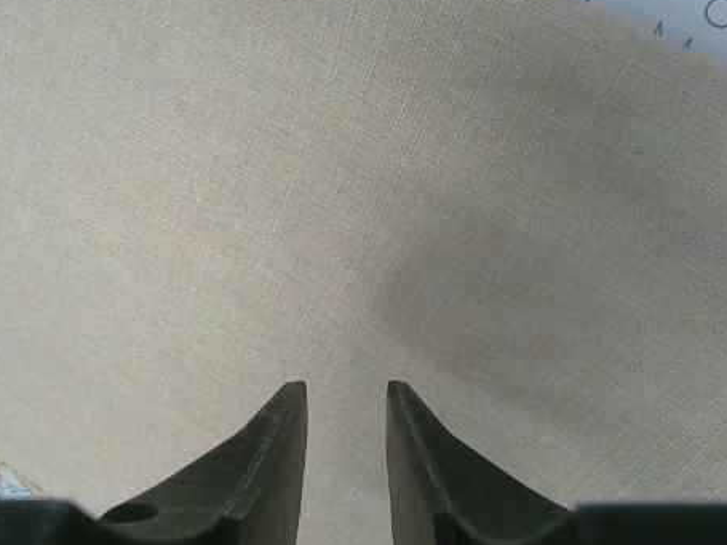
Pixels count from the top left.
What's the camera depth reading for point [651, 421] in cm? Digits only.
16.3
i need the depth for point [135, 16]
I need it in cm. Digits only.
17.9
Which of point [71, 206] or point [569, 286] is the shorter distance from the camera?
point [569, 286]
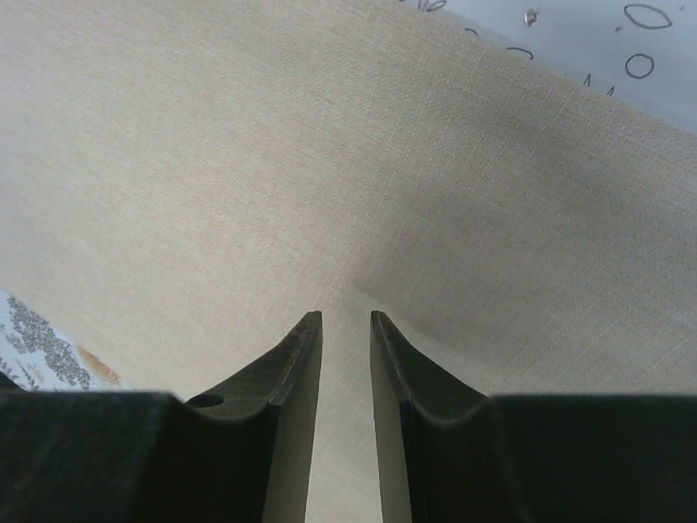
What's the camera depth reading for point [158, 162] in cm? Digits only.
19.2
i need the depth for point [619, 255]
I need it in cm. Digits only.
12.9
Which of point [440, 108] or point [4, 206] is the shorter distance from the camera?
point [440, 108]
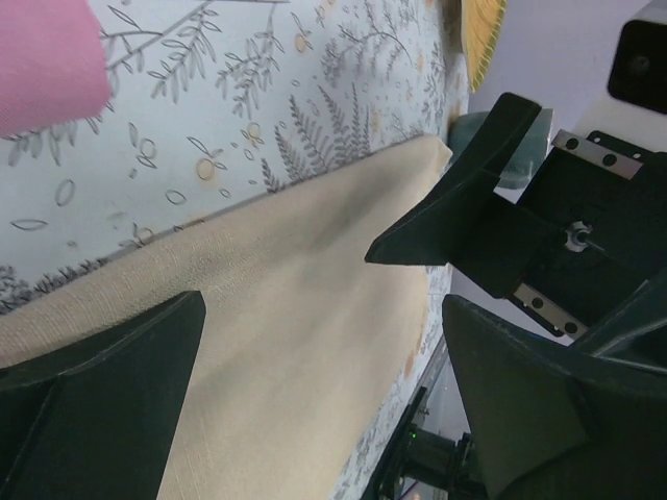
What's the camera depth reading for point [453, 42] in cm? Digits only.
46.2
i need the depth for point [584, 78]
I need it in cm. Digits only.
55.2
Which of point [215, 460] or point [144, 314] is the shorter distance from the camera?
point [144, 314]
